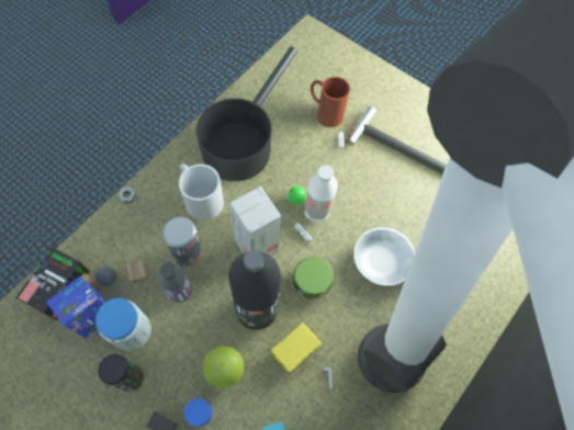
Operator: From the camera, how far is the box located at (256, 223), in millimeters? Just the number.
Robot: 909
Operator: Depth reading at the mug located at (201, 187), in millimeters? Just the number.
Robot: 1143
Operator: Give the 3D distance separating the bottle located at (255, 289) and the box located at (256, 223). Report lengths in millimeters. Just the number.
Robot: 158
Operator: Where along the depth axis is the bottle located at (255, 289), counting from the camera, in millimeters? Just the number.
Robot: 790
Operator: Give the depth of the spot at (182, 30) relative to the camera. Report lengths in millimeters. Just the number.
Robot: 2571
Operator: Does the spot at (563, 329) appear closer to the camera than the spot at (285, 343) in this picture? Yes or no?
Robot: Yes.
